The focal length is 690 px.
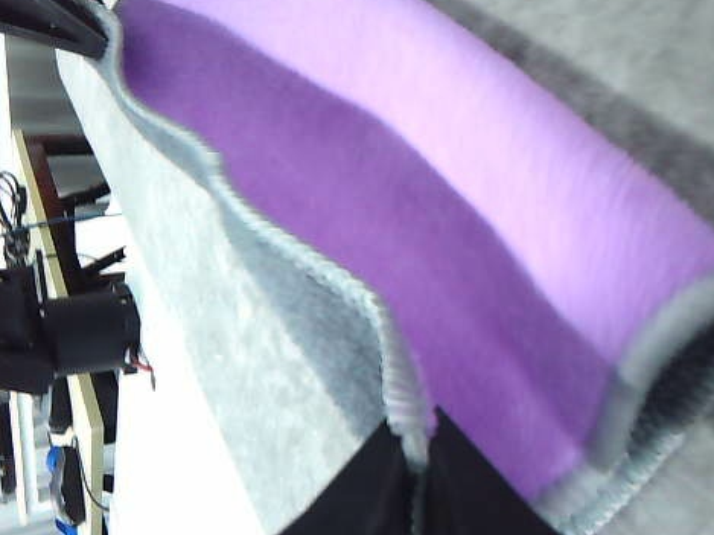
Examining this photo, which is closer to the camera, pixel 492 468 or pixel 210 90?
pixel 492 468

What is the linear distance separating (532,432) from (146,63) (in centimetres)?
17.7

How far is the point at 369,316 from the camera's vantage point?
14.0cm

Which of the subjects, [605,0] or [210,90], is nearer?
[605,0]

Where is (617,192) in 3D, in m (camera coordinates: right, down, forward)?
(0.048, -0.014, 0.124)

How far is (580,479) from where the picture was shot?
0.13m

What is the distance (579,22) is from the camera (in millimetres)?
136

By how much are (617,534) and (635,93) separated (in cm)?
8.9

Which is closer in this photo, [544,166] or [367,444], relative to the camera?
[367,444]

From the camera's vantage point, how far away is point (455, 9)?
0.17m

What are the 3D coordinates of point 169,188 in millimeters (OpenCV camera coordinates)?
(-112, -48, 425)

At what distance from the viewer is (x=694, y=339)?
11.5 centimetres

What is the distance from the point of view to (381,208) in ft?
0.57

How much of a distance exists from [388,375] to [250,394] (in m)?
0.23

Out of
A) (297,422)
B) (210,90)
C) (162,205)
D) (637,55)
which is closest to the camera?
(637,55)

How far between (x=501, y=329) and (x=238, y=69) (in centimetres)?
12.2

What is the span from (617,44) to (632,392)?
0.215 feet

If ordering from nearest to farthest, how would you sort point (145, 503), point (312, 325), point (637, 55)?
point (637, 55) → point (312, 325) → point (145, 503)

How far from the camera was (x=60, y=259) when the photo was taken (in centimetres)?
112.5

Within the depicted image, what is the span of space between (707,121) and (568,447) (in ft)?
0.21

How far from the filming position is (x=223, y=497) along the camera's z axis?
1.293 feet

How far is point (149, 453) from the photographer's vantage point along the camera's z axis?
0.56m

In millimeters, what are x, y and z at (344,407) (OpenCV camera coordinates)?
(-3, 40, 195)
